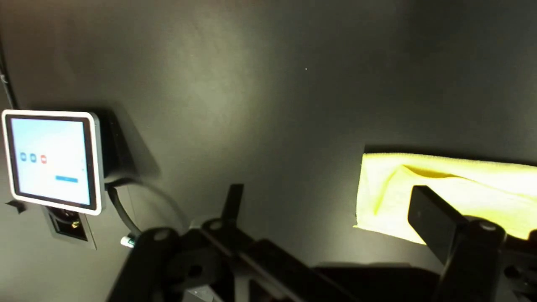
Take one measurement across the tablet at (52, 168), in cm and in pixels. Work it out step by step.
True size ≈ 20.6 cm
Edges: (51, 207), (54, 111)
Size in the image = sqrt((54 - 51)^2 + (207 - 111)^2) = 96 px
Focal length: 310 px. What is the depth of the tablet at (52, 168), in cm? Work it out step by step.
Distance from the camera = focal length * true size / size in the image = 310 * 20.6 / 96 = 66.5 cm
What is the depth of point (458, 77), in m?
0.35
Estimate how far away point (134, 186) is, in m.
0.64
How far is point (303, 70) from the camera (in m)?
0.41
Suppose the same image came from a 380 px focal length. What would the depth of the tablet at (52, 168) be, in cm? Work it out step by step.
Distance from the camera = focal length * true size / size in the image = 380 * 20.6 / 96 = 81.5 cm
